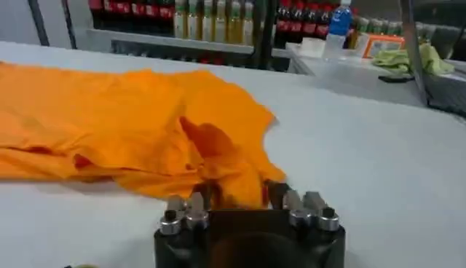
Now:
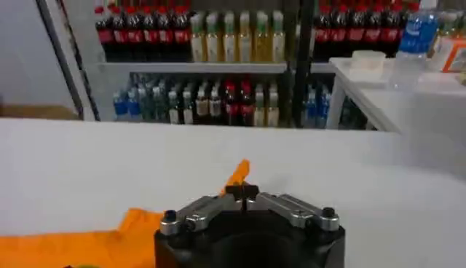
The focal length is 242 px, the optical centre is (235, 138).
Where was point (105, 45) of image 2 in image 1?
[94, 11]
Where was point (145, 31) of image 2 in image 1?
[133, 4]
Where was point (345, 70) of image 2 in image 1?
[296, 50]
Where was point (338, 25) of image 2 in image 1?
[295, 19]
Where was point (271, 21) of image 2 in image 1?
[243, 9]
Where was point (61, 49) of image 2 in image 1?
[40, 16]
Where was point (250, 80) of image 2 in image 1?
[223, 59]
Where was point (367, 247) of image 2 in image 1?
[275, 105]
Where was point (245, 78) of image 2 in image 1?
[218, 57]
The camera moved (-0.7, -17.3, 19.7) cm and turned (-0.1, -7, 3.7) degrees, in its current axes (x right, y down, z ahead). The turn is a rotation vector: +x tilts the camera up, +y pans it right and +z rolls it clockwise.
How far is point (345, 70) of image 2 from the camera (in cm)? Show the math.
In image 1: (296, 50)
Lens distortion: small
Corrected for the turn = (296, 50) rotated by (0.1, 7, -3.7) degrees = (322, 41)
Shift in y = 41 − 70 = -29 px
Pixels from centre = 41 − 138 = -97 px
Depth = (focal length × move down − pixels from centre × move ahead) ÷ shift = (242 × (-17.3) − (-97) × 19.7) ÷ (-29) = (-4186.6 − (-1910.9)) ÷ (-29) = -2275.7 ÷ (-29) = 78.5 cm
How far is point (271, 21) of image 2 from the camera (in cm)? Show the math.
In image 1: (243, 9)
Lens distortion: small
Corrected for the turn = (243, 9) rotated by (0.1, 7, -3.7) degrees = (264, 6)
Shift in y = 6 − 21 = -15 px
Pixels from centre = 6 − 138 = -132 px
Depth = (focal length × move down − pixels from centre × move ahead) ÷ shift = (242 × (-17.3) − (-132) × 19.7) ÷ (-15) = (-4186.6 − (-2600.4)) ÷ (-15) = -1586.2 ÷ (-15) = 105.7 cm
